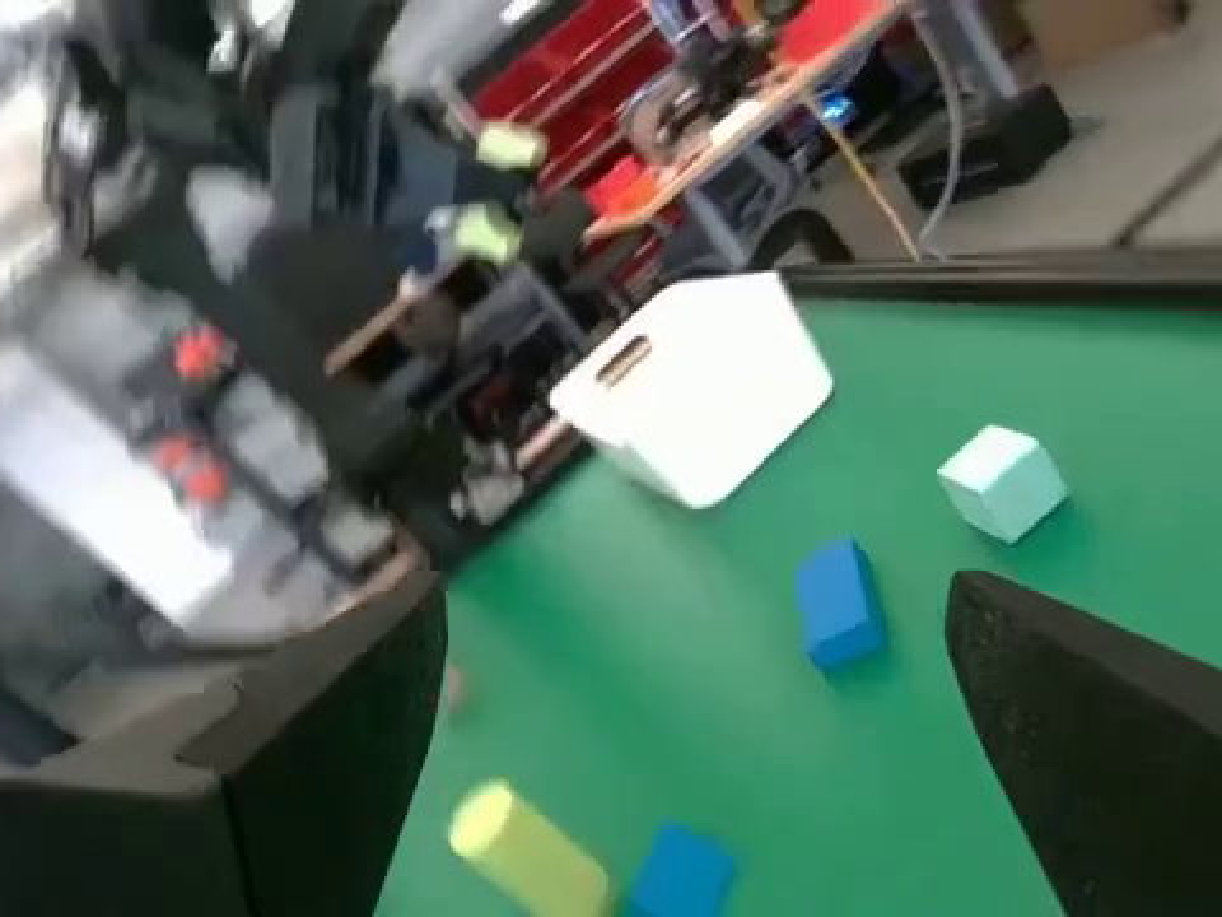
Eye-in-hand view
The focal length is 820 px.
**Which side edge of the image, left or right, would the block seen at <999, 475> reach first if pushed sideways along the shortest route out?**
right

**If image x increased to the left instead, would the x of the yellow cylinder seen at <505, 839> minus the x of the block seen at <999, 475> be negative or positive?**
positive

